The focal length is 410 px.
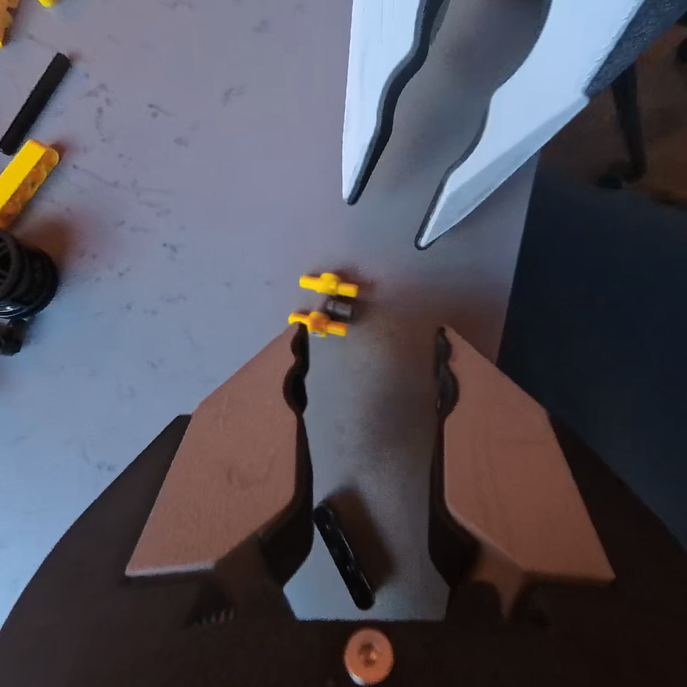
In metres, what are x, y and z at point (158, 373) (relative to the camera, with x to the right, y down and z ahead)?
(-0.070, 0.012, 0.164)

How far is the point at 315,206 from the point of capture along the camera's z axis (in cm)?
17.5

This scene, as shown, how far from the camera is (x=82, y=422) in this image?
162 mm

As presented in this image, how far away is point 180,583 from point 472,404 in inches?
2.61

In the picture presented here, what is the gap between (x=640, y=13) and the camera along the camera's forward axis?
103 millimetres

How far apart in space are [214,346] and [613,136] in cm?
109.3

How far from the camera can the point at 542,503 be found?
0.069m

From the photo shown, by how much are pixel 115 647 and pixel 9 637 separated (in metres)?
0.016

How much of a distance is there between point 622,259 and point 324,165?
21.4cm

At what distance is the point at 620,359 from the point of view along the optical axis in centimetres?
25.5

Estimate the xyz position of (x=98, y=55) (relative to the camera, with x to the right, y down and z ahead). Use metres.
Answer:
(-0.100, -0.118, 0.188)

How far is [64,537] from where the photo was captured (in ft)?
0.227

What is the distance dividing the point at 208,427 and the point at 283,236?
4.05 inches

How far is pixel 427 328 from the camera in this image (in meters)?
0.166

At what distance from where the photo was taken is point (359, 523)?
0.153 m

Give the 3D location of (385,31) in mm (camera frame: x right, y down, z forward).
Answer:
(13, -89, 124)

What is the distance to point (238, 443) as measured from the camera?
0.086 m
